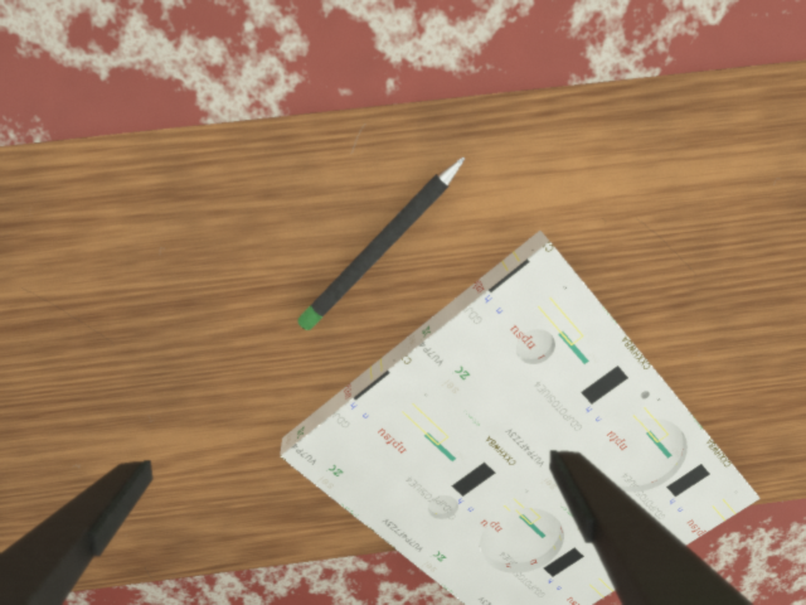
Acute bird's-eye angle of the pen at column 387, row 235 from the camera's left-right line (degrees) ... 47 degrees
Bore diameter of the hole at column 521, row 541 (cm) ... 5 cm
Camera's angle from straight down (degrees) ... 25 degrees
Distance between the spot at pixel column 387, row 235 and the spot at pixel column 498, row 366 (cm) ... 9 cm
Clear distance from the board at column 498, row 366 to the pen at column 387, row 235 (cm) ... 4 cm
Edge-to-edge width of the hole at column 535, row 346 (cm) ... 2 cm
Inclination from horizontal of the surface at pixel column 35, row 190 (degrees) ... 0 degrees
